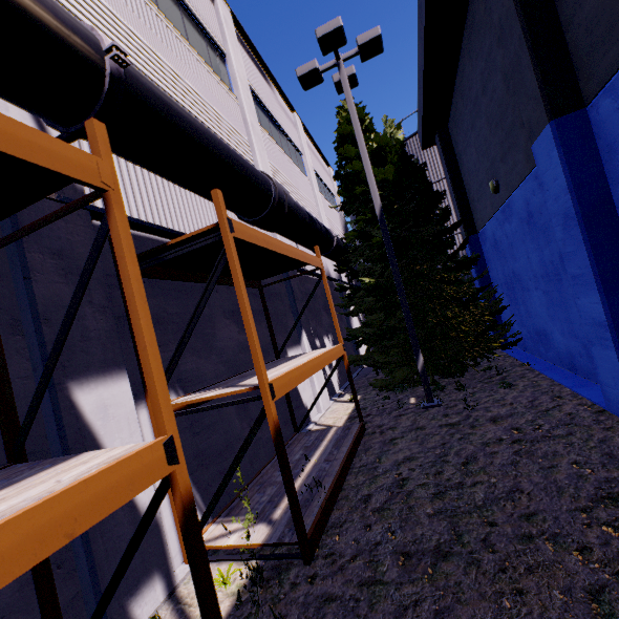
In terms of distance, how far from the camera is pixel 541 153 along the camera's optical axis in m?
6.07

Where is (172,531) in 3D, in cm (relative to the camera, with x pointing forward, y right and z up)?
(458, -190, -309)

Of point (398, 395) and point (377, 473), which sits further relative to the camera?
point (398, 395)

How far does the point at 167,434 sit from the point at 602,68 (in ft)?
23.4

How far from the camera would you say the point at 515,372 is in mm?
10068

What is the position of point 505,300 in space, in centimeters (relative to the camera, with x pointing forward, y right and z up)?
(1329, 772, 34)

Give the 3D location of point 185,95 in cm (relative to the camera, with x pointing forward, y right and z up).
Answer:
(824, -300, 515)

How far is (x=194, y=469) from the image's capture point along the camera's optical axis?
17.3 ft

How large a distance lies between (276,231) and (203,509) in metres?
6.48

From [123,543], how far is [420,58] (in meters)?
14.3

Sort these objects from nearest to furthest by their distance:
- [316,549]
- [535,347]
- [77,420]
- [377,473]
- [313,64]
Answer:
[77,420]
[316,549]
[377,473]
[313,64]
[535,347]

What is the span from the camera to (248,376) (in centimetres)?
609

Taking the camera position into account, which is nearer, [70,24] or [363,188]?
[70,24]

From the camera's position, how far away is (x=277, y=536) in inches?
173

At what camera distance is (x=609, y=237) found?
209 inches

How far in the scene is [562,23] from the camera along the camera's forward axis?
17.8 feet

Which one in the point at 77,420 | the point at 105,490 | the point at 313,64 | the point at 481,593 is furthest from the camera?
the point at 313,64

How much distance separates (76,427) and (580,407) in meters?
8.36

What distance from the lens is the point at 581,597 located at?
110 inches

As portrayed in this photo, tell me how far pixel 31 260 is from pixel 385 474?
5.92m

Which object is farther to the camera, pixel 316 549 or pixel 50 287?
pixel 316 549

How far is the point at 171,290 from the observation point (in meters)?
5.91

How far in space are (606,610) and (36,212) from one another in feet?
21.7
